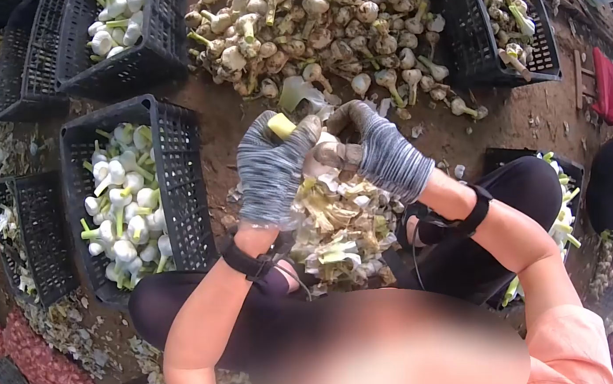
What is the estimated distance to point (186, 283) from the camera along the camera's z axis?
32.0 centimetres

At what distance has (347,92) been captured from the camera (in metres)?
0.658

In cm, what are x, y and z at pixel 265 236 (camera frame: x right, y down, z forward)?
(-4.2, 4.5, 26.9)

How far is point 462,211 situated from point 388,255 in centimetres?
34.0

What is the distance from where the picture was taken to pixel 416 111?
2.216ft

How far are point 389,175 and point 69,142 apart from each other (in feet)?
2.245

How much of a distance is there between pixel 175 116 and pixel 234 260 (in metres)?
0.420

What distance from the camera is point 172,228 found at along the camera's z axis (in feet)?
1.569

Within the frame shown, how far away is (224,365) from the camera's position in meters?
0.716

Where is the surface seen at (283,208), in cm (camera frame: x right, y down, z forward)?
(-2.3, 1.7, 26.6)

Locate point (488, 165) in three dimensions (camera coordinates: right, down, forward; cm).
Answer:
(58.0, -8.0, 71.9)

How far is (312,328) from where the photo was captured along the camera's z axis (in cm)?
73.7

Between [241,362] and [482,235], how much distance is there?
2.574ft

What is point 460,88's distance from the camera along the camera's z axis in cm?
66.3

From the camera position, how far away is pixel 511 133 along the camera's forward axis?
0.718 m

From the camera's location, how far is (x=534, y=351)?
0.515 ft

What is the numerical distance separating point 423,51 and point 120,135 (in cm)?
84.0
